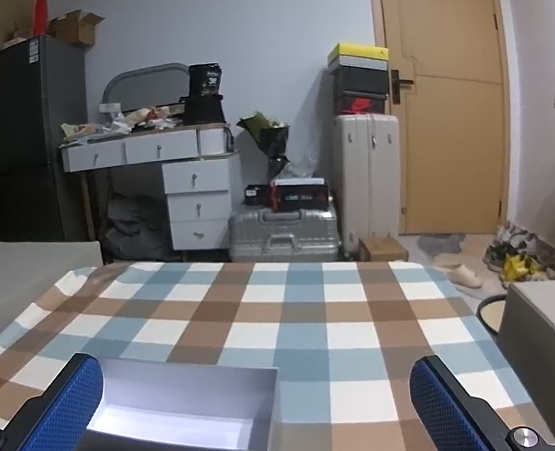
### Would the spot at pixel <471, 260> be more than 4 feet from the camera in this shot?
yes

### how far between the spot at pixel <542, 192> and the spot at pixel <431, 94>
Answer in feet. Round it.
3

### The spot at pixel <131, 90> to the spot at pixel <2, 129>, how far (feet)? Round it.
3

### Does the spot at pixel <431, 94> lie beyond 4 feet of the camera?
yes

